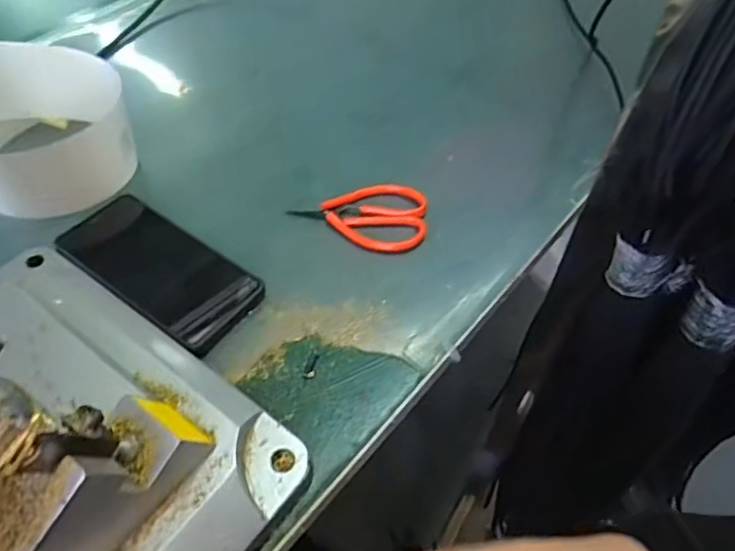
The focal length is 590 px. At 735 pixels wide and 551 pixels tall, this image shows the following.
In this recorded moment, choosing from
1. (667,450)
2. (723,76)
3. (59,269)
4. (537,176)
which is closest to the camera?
(723,76)

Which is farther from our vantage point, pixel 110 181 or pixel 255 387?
pixel 110 181

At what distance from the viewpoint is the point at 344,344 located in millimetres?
422

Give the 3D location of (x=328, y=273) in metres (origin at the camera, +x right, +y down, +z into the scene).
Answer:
(-0.031, -0.002, 0.462)

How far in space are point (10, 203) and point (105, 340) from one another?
19.6 centimetres

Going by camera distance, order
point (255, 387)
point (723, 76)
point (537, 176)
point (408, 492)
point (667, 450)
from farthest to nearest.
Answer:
1. point (408, 492)
2. point (537, 176)
3. point (667, 450)
4. point (255, 387)
5. point (723, 76)

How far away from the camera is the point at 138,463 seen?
0.987ft

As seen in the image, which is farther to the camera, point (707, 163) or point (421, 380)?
point (421, 380)

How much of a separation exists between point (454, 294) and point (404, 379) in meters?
0.081

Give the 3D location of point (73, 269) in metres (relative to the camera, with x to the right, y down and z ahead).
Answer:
(-0.226, -0.004, 0.442)

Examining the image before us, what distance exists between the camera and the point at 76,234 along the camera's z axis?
1.538 feet

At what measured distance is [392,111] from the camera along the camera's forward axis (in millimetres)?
611

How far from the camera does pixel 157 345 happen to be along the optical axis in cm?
39.1

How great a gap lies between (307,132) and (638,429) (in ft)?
1.292

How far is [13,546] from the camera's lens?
0.243 m

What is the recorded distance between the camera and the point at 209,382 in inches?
14.68

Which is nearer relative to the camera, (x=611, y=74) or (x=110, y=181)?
(x=110, y=181)

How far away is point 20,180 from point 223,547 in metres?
0.351

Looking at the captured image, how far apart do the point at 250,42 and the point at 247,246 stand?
0.317 metres

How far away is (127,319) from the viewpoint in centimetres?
40.7

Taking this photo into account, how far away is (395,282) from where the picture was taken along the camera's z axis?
45.8cm

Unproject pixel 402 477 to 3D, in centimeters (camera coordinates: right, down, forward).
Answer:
(6.3, 37.5, 110.7)

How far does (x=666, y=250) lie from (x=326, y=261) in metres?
0.235
